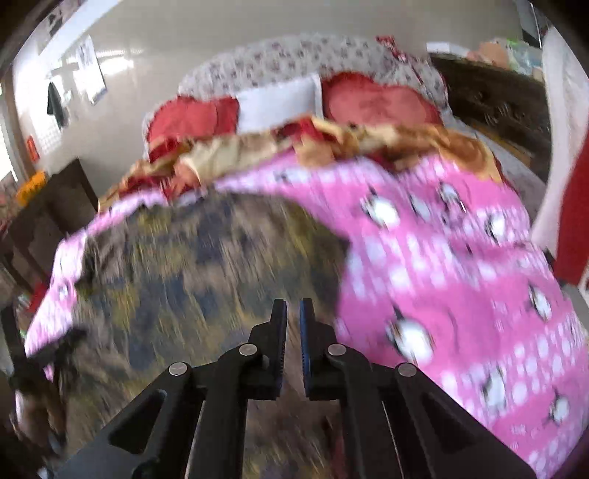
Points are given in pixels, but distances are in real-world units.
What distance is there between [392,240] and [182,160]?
344 mm

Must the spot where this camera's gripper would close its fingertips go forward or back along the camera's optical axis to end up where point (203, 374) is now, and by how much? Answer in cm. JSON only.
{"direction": "back", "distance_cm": 6.3}

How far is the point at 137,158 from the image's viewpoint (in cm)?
109.1

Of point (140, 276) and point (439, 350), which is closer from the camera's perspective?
point (439, 350)

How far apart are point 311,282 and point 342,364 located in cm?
10.6

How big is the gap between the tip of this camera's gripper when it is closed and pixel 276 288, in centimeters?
5.2

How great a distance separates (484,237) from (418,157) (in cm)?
18.8

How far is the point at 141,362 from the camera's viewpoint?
16.6 cm

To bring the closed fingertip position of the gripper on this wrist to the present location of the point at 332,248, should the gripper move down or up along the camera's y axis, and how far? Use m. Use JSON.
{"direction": "up", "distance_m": 0.036}

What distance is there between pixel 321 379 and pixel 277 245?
134 mm

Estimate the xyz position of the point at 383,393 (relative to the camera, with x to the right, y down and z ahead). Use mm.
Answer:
(30, 49, 61)

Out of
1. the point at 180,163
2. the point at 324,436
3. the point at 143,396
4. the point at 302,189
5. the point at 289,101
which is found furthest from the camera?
the point at 289,101

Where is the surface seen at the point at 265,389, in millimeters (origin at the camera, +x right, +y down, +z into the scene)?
(-10, 49, 66)

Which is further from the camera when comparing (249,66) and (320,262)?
(249,66)

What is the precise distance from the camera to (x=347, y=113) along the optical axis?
24.19 inches

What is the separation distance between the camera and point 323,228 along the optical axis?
8.26 inches

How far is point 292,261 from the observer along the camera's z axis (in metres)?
0.182

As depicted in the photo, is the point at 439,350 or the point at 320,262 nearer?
the point at 439,350

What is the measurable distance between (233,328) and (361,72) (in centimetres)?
88.3

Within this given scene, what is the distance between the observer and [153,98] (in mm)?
851

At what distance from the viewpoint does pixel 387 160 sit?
0.373m

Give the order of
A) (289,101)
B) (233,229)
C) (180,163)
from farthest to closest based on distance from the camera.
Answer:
(289,101) → (180,163) → (233,229)

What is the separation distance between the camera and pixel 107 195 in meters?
0.352

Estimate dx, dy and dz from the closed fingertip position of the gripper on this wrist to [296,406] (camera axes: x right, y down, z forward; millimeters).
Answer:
(0, 74, 1)

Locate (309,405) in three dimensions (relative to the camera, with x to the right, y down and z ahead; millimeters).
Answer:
(10, 108, 128)

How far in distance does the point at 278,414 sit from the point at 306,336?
9.3 cm

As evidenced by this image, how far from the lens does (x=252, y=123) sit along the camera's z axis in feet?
1.997
